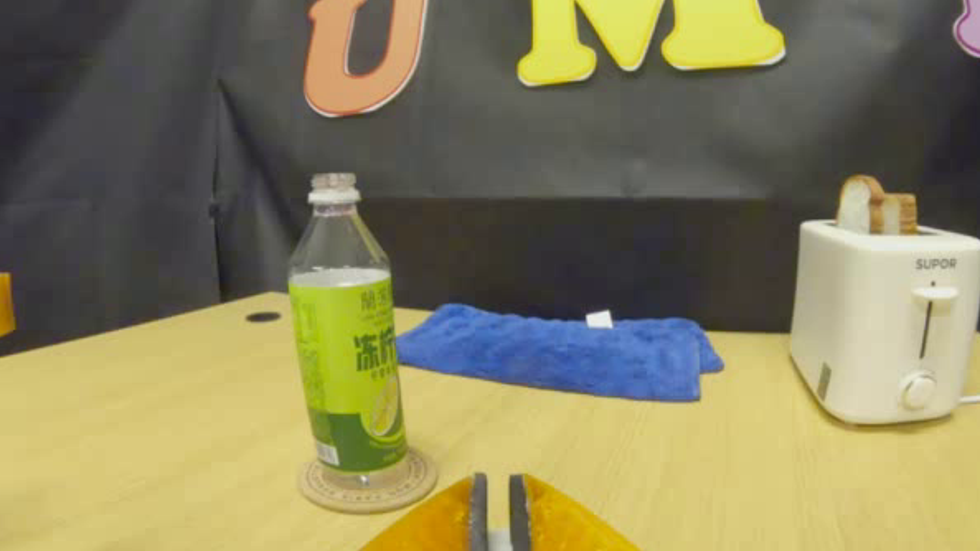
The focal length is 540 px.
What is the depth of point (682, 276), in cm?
68.3
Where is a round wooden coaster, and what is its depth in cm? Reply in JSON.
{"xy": [343, 499], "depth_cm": 29.6}
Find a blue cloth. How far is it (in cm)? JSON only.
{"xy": [637, 358], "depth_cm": 53.1}
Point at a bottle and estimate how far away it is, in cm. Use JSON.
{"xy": [337, 264], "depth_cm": 27.8}
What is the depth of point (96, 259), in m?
0.982
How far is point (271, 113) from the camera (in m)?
1.104
